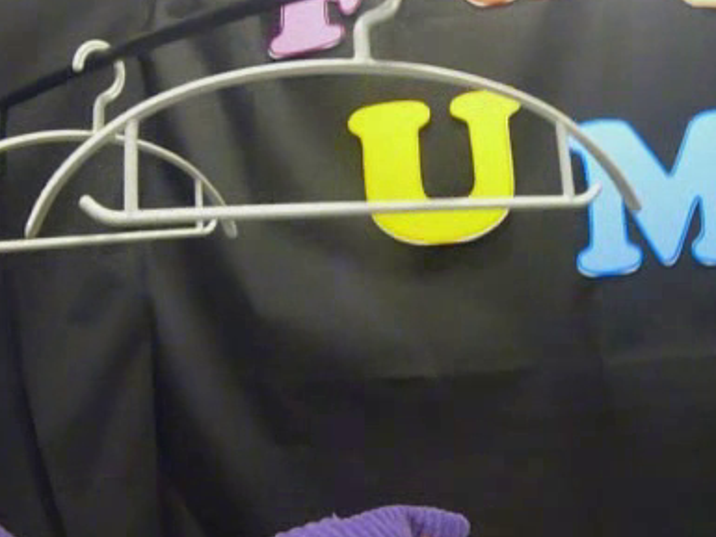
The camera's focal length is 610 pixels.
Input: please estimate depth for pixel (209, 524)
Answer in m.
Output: 1.167 m
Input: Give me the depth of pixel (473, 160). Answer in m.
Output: 1.040 m
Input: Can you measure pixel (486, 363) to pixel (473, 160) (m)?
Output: 0.405 m
